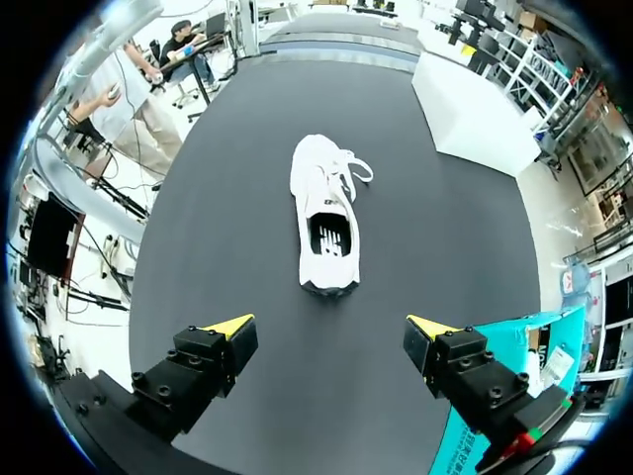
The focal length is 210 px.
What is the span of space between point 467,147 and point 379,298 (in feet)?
1.34

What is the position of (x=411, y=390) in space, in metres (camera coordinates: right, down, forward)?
(0.134, 0.245, 0.265)

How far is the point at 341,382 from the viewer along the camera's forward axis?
10.70 inches

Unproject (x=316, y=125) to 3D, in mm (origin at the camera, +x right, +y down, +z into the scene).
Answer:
(-37, -280, 434)

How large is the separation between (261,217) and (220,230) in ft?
0.28

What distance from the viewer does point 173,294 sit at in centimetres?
30.1

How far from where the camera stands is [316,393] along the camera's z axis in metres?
0.26

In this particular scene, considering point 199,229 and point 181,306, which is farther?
point 199,229

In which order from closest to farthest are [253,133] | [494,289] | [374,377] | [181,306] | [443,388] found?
[443,388]
[374,377]
[181,306]
[494,289]
[253,133]

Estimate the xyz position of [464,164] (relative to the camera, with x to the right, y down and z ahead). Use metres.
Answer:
(0.334, -0.199, 0.418)

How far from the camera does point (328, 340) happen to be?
294 mm

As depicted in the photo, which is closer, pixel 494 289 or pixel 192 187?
pixel 494 289

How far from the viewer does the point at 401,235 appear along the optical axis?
35.2cm

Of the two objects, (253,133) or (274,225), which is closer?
(274,225)

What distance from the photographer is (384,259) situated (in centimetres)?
33.7

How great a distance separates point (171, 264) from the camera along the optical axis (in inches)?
12.55

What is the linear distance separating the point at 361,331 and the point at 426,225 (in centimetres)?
22.4

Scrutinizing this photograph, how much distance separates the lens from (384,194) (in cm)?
37.7

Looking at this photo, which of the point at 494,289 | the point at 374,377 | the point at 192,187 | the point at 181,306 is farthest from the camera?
the point at 192,187

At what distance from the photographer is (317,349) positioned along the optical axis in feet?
0.95

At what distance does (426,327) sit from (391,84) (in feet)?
2.40

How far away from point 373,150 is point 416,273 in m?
0.27

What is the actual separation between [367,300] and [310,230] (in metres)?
0.14
